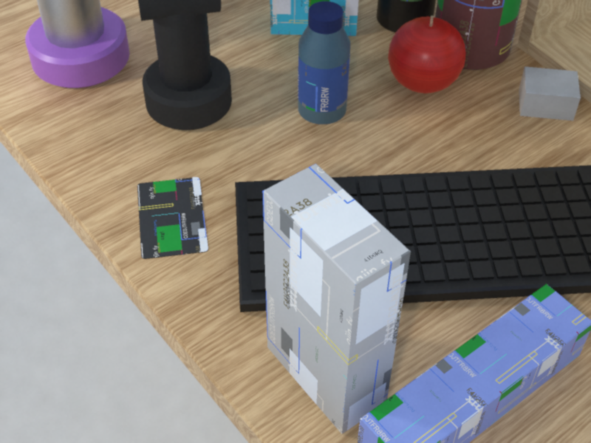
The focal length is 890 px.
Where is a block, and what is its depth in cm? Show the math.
Position in the image: (549, 93)
Edges: (518, 90), (579, 96)
Apparent span = √((579 − 518)² + (96 − 90)²) = 61 px
Real span ≈ 5.6 cm
Distance = focal length × real span ÷ apparent span = 890 × 5.6 ÷ 61 = 81.7 cm
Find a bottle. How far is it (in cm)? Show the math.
Position in the image: (323, 65)
Edges: (298, 62), (348, 63)
Apparent span = √((348 − 298)² + (63 − 62)²) = 50 px
Real span ≈ 4.4 cm
Distance = focal length × real span ÷ apparent span = 890 × 4.4 ÷ 50 = 78.3 cm
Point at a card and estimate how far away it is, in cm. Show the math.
Position in the image: (171, 218)
Edges: (139, 221), (203, 214)
Apparent span = √((203 − 139)² + (221 − 214)²) = 64 px
Real span ≈ 5.4 cm
Distance = focal length × real span ÷ apparent span = 890 × 5.4 ÷ 64 = 75.1 cm
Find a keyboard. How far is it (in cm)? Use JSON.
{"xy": [457, 231], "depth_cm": 71.5}
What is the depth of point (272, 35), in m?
0.917
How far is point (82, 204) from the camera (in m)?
0.755
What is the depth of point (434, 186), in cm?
74.9
